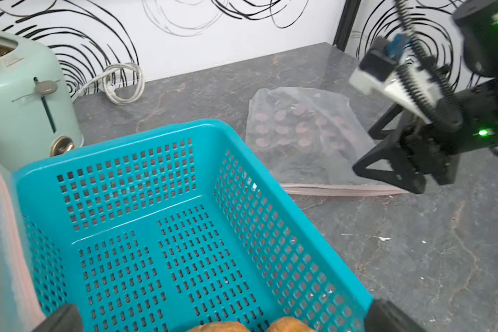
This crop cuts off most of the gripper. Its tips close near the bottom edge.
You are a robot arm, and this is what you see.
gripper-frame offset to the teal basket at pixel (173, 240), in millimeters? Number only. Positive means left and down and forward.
[61, 190, 241]
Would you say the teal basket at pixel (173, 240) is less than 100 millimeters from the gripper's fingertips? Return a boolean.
False
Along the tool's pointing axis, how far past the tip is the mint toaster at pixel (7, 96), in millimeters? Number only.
279
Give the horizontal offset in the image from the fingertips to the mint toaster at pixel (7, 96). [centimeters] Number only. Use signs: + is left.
24.5
